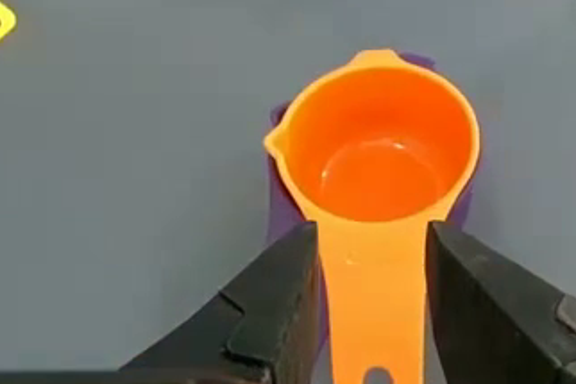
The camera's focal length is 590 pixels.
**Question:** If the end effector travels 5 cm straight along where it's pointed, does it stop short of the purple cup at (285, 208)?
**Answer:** Yes

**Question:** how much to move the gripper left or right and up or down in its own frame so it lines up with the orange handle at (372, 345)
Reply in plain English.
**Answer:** The alignment correction needed for the orange handle at (372, 345) in gripper coordinates is 0.1 in to the right and 2.5 in down.

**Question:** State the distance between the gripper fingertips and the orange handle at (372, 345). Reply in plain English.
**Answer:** Right now, the orange handle at (372, 345) is 3.4 in from the gripper tips.

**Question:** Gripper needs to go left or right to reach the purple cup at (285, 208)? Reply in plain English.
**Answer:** With the gripper as reference, the purple cup at (285, 208) sits to the left.

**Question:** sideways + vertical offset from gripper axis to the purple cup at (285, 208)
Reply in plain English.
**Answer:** To line the gripper up with the purple cup at (285, 208) in its own frame, it should move 1.1 in to the left and 1.5 in down.

